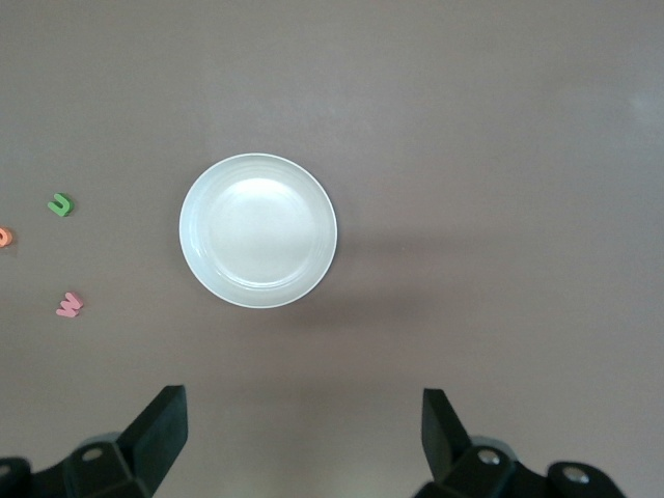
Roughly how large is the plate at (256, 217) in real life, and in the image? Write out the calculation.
True size ≈ 19.9 cm
Edges: (180, 230), (336, 230)
Size in the image = 336 - 180 = 156 px
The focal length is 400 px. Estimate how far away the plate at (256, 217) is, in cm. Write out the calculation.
Depth = focal length · true size / size in the image = 400 · 19.9 / 156 = 51.0 cm
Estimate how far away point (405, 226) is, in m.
0.536
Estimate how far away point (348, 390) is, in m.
0.577
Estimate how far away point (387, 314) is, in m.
0.558
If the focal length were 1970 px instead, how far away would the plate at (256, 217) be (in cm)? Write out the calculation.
Depth = focal length · true size / size in the image = 1970 · 19.9 / 156 = 251.3 cm
